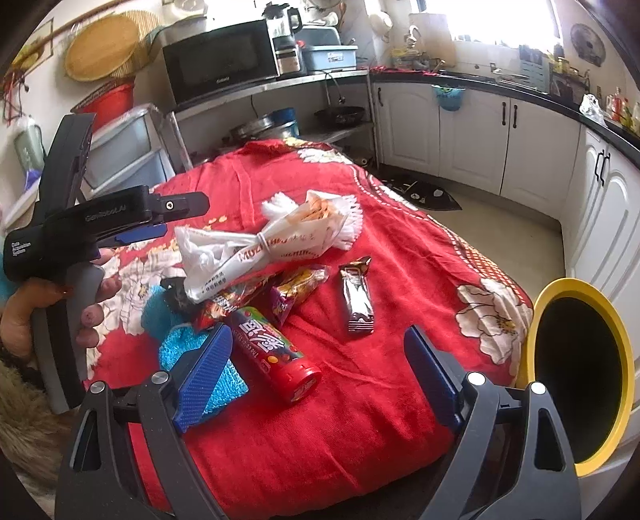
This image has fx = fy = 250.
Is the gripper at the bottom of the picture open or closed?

The gripper is open, with its two jaws spread wide apart.

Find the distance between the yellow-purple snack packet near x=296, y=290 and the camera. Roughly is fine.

0.21 meters

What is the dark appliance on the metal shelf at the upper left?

It is a microwave oven.

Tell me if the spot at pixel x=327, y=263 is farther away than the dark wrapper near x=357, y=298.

yes

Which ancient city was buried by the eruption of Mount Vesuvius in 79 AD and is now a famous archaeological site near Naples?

The city was Pompeii.

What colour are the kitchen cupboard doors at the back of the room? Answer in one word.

White

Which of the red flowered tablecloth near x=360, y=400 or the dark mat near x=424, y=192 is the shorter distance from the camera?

the red flowered tablecloth

